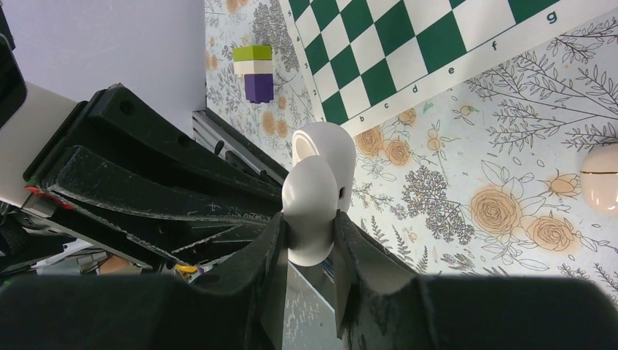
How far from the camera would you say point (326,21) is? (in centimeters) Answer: 36.4 cm
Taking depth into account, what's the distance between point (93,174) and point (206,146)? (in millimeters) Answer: 647 mm
